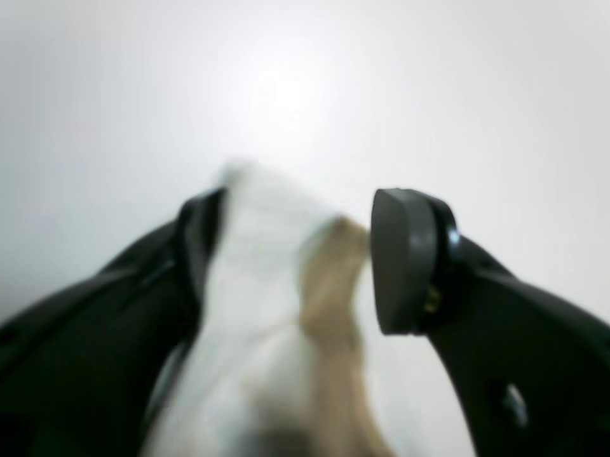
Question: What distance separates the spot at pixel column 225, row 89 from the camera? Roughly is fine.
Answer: 12 cm

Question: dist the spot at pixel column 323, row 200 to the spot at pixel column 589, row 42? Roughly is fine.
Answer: 16 cm

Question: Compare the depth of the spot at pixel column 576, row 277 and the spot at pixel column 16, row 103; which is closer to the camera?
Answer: the spot at pixel column 16, row 103

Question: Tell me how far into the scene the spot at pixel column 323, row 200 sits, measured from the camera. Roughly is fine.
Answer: 14 cm

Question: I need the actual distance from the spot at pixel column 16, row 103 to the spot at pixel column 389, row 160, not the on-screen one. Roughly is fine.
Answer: 13 cm

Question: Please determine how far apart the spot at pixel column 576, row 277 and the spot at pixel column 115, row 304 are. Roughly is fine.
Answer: 21 cm

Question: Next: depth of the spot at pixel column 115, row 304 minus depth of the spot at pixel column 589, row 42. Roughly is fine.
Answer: -11 cm

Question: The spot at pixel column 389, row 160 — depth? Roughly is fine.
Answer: 14 cm

